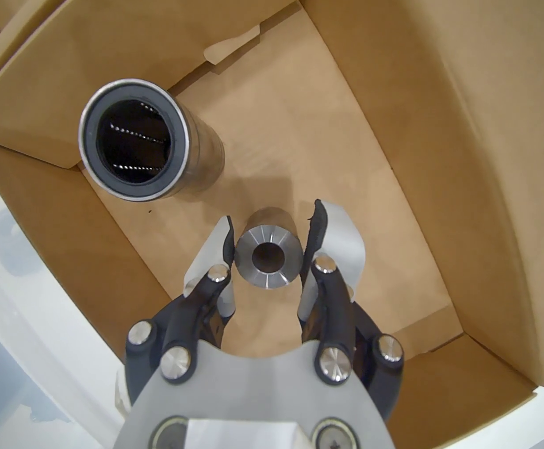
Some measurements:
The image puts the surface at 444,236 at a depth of 4.7 in.
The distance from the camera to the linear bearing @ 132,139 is 4.0 in.
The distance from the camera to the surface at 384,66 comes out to 3.5 in.
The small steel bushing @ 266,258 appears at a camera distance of 4.3 in.
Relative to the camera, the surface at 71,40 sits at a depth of 3.3 in.
